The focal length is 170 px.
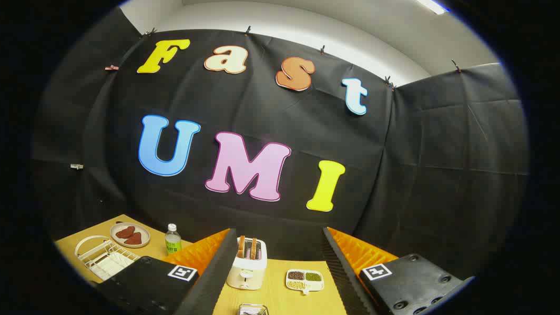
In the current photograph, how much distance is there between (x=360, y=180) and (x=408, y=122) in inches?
20.36

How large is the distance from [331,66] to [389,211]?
1.000m

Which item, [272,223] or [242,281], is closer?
[242,281]

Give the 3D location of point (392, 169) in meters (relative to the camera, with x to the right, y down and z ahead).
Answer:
(0.650, 0.073, 0.844)

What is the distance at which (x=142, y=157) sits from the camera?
63.6 cm

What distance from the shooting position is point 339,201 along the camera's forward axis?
0.842 meters

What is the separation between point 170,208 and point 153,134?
409mm

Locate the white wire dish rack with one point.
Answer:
(99, 257)

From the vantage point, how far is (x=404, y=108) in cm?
84.9

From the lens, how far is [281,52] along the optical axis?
768 mm

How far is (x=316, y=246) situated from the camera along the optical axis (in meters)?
0.811

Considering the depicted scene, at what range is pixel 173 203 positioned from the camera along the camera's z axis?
66.5cm

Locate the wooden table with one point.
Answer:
(278, 302)

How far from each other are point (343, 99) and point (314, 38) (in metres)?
0.524

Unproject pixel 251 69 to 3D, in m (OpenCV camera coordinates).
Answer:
(-0.144, -0.500, 0.744)

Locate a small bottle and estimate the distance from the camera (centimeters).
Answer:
[172, 239], 42.0 centimeters

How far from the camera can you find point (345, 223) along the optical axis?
2.799ft

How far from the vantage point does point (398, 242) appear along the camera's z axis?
0.641m

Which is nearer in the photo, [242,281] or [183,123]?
[242,281]

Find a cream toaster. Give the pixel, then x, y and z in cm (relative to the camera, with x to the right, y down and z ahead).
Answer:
(246, 266), at (-9.7, 35.8, 39.5)

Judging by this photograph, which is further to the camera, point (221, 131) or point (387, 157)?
point (387, 157)
